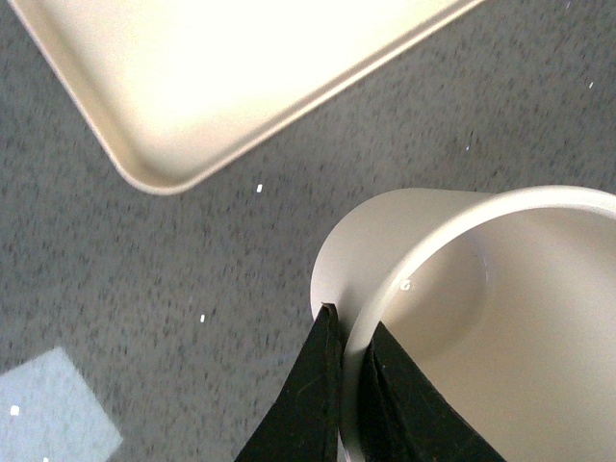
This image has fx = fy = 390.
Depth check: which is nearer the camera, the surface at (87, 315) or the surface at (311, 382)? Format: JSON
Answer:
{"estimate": "surface at (311, 382)"}
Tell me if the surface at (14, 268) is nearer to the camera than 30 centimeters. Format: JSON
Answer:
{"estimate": true}
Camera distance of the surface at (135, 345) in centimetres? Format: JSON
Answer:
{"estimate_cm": 22.8}
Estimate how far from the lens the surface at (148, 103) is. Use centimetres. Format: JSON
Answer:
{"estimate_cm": 23.7}
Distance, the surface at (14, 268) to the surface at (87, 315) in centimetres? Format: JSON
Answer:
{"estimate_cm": 5.3}
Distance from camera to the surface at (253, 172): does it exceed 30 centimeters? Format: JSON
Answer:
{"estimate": false}
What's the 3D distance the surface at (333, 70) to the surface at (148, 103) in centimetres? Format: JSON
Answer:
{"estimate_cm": 11.6}
